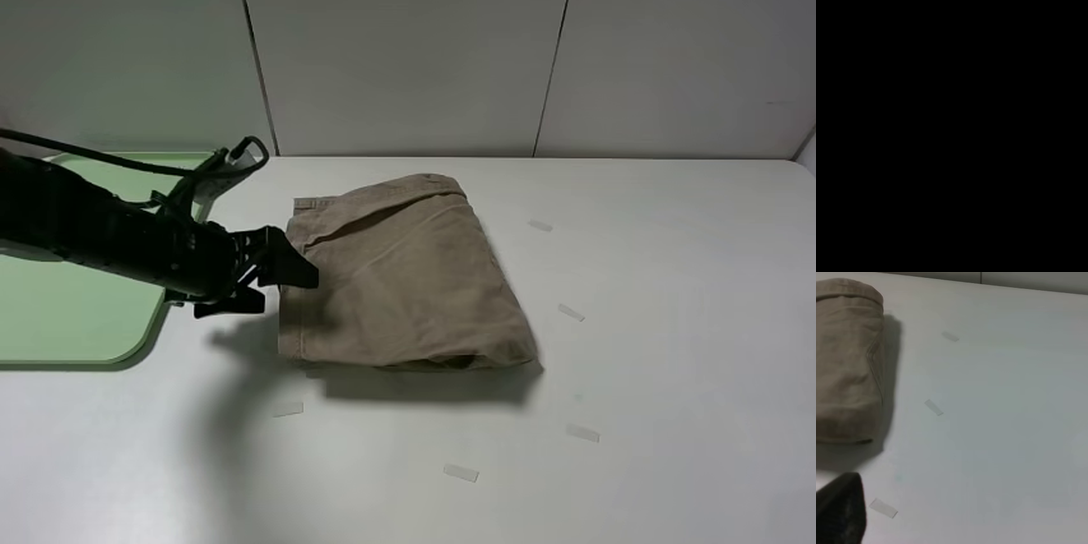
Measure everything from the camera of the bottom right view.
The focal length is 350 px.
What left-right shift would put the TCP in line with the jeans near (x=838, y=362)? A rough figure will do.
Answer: That's 17 centimeters left.
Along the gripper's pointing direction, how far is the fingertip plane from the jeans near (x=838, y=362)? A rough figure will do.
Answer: 30 centimeters or so.
